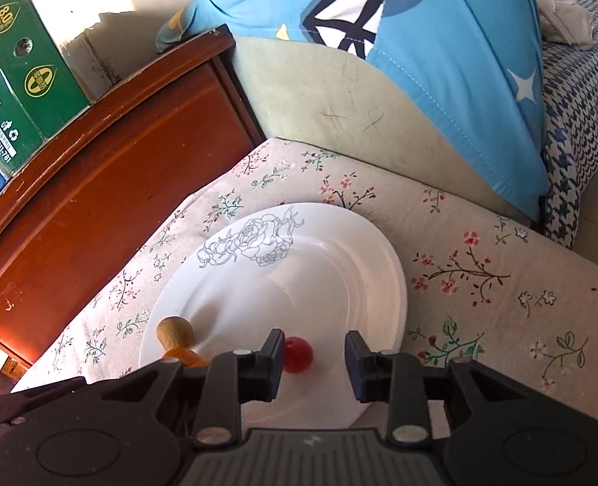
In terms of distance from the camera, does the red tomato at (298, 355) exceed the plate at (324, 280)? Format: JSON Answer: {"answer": false}
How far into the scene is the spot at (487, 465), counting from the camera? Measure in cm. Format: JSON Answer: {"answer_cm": 4.1}
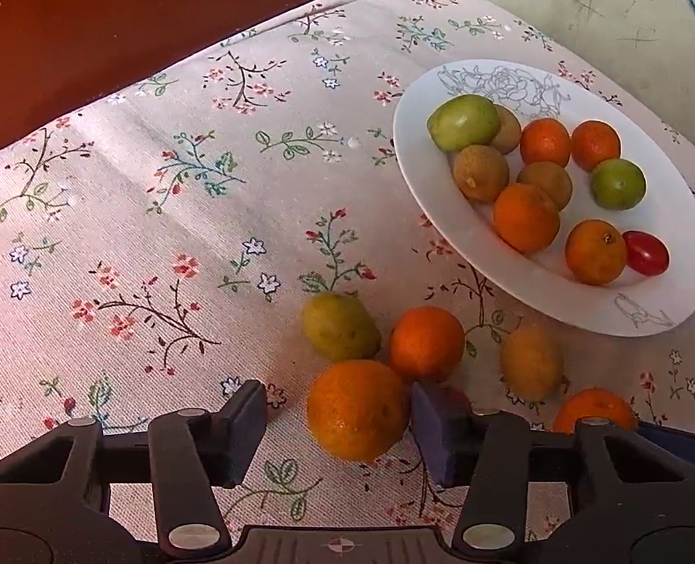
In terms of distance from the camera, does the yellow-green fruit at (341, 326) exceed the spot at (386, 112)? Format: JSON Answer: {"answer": false}
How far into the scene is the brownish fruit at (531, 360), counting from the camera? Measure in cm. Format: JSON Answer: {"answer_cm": 18.2}
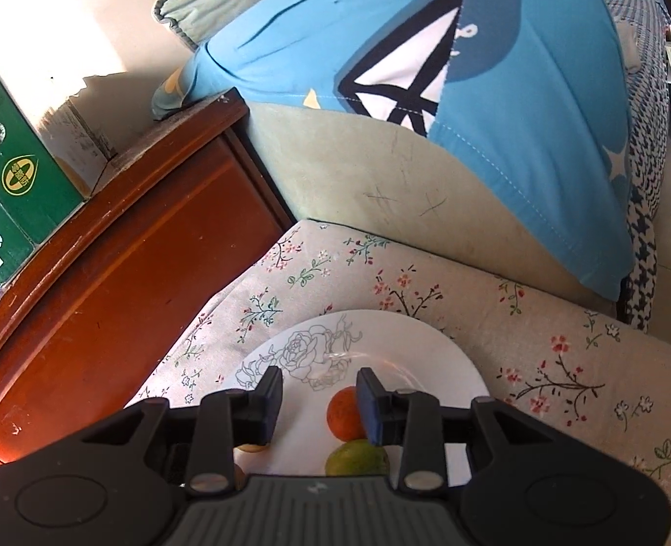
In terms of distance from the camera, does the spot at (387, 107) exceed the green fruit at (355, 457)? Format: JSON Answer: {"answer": true}
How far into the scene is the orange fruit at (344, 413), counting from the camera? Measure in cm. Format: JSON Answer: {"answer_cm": 18.4}
